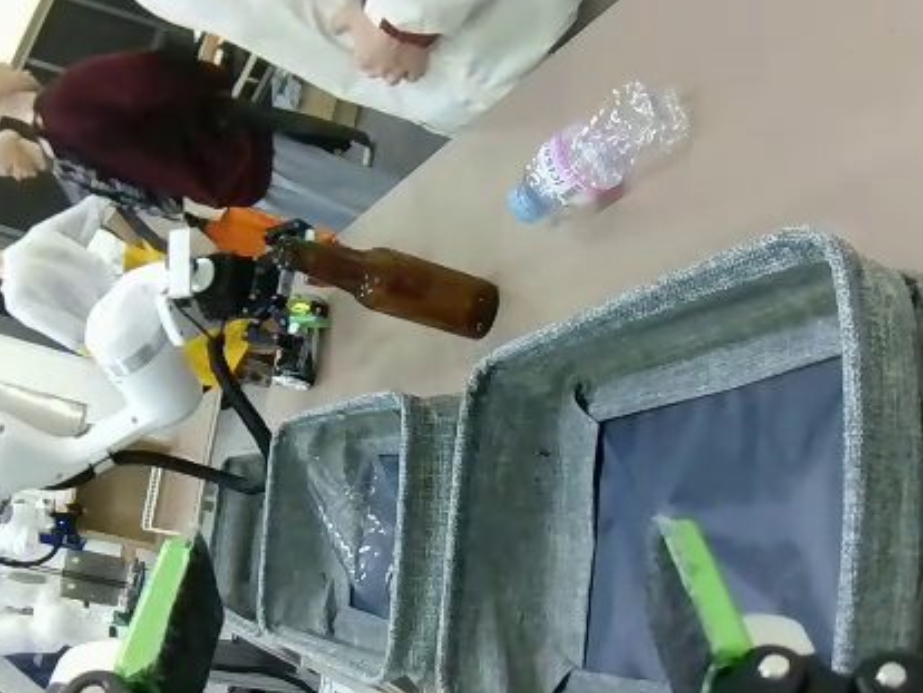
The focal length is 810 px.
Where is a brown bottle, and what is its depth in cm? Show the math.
Pixel: (400, 286)
Edge pixels: (280, 246), (494, 315)
Span in the image = √((494 − 280)² + (315 − 246)²) = 225 px
True span ≈ 19.0 cm
Distance from the camera = focal length × true span ÷ span in the image = 810 × 19.0 ÷ 225 = 68.4 cm
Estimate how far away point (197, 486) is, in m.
2.328
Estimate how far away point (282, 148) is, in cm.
237.1
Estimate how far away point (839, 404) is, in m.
0.350
